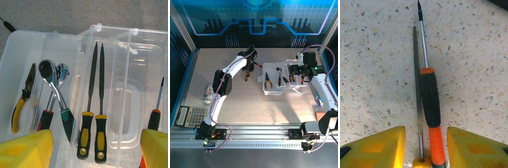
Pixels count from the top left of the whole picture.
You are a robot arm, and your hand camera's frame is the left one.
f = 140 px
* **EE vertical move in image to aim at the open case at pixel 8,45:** up
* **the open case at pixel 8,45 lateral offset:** left by 18 cm
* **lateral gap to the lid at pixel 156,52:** right by 15 cm
